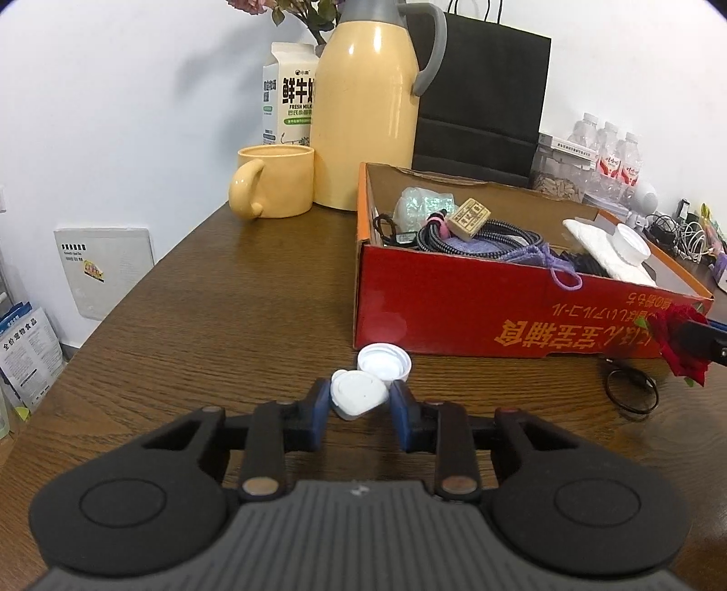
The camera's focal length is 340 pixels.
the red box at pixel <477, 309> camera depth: 184 millimetres.
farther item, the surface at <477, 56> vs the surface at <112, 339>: The surface at <477, 56>.
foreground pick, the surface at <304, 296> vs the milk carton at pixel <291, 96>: The surface at <304, 296>.
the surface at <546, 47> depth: 371 millimetres.
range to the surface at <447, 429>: 85 millimetres.
